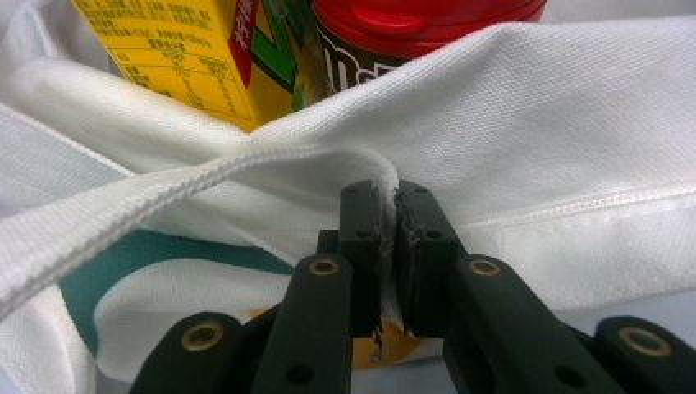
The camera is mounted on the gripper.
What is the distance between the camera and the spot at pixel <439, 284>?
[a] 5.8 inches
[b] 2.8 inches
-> [b] 2.8 inches
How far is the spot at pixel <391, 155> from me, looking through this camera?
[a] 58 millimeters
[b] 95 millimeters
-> [b] 95 millimeters
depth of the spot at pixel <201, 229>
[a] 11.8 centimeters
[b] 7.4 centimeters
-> [a] 11.8 centimeters
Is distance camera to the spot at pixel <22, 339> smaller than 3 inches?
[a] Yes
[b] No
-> [b] No
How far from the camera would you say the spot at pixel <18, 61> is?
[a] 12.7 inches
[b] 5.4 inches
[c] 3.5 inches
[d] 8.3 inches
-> [b] 5.4 inches
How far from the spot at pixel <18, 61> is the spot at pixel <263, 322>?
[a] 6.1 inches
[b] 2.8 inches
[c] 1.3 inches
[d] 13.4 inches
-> [a] 6.1 inches
